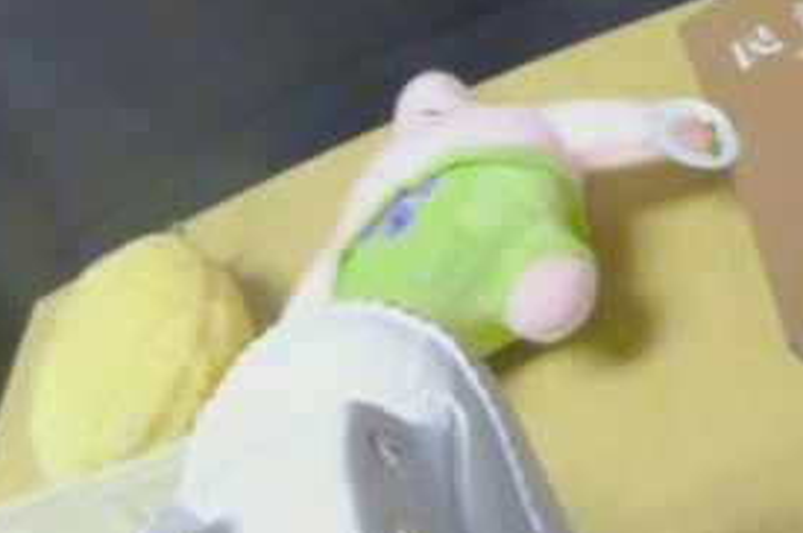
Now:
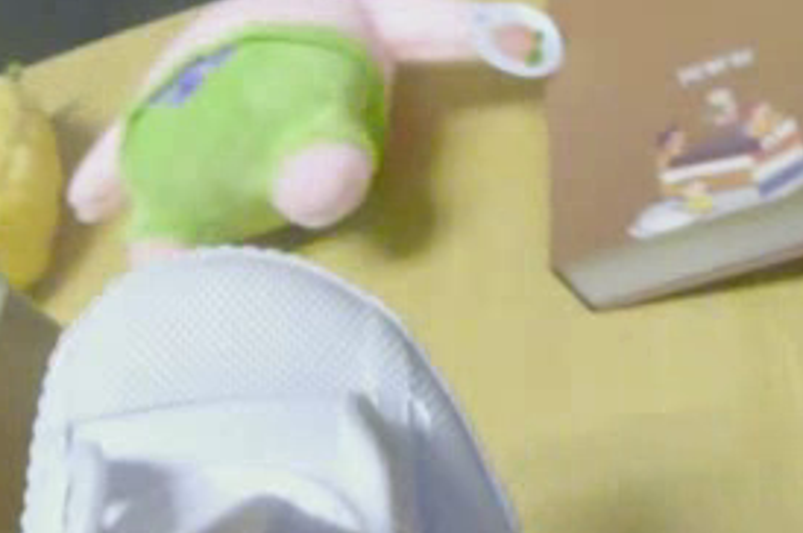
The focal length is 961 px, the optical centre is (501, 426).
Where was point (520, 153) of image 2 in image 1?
[720, 242]
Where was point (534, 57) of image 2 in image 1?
[715, 147]
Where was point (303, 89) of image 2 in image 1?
[513, 208]
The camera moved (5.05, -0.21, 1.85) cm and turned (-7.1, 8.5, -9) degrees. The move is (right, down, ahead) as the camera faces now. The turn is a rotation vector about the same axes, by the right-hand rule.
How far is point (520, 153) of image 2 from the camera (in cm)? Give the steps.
Same point in image 1: (720, 242)
Lens distortion: too large to triangulate
Estimated depth ≈ 44.3 cm
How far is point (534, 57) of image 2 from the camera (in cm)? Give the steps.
Same point in image 1: (715, 147)
Lens distortion: too large to triangulate
Estimated depth ≈ 41.5 cm
